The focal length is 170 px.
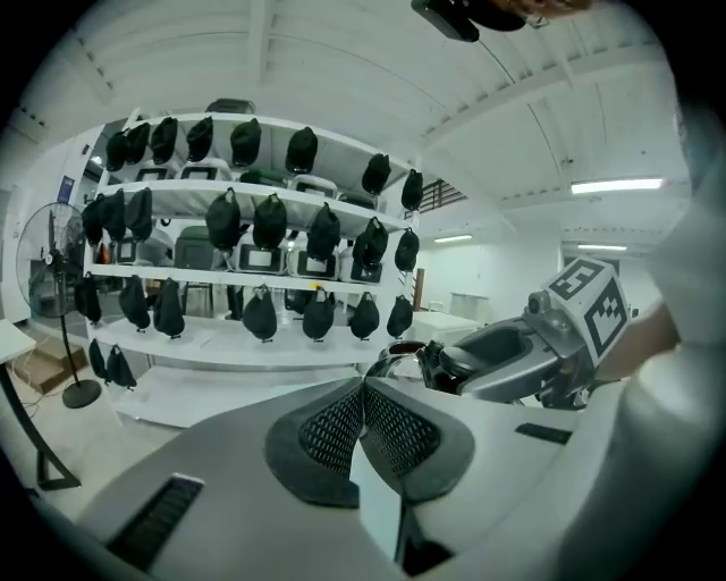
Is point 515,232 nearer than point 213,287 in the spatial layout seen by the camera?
No

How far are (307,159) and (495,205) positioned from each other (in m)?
3.365

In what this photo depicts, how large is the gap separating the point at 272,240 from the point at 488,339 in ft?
2.670

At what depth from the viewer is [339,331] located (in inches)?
53.78

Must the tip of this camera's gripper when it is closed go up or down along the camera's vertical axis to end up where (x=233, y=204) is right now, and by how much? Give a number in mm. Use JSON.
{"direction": "up", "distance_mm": 425}

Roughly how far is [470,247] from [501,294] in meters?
1.524

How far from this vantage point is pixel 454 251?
4.553m

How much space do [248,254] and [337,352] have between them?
2.488 ft

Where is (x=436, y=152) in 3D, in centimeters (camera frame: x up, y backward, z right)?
(181.4, -173.9, 97.3)

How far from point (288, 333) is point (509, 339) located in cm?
121.7

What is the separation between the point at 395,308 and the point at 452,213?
4.020 m

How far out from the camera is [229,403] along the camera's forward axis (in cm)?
85.8

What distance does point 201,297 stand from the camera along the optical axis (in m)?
2.428

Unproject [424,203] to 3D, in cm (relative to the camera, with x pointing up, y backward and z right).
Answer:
(250.1, -430.9, 179.2)

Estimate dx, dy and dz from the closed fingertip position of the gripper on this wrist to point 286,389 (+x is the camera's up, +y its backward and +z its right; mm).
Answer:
(-282, -409, -264)

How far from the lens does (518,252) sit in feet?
10.079

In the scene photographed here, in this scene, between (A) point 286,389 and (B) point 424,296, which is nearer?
(A) point 286,389

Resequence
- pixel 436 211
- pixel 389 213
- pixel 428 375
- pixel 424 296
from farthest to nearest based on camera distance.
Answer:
pixel 424 296, pixel 436 211, pixel 389 213, pixel 428 375

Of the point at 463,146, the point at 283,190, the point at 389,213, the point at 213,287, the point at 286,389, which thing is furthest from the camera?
the point at 213,287

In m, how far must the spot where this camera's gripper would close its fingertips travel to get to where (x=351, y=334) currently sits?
1.279

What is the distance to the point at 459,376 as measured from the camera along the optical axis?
0.498 feet

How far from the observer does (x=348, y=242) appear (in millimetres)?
1510

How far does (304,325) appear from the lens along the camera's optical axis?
0.795m

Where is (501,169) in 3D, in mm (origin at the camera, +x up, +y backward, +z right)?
(1791, -1736, 2046)

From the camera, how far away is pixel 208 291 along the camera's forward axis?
2.404m

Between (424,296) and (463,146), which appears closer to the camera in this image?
(463,146)

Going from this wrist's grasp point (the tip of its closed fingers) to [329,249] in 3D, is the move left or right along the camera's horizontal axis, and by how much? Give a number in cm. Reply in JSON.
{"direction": "left", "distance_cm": 15.8}
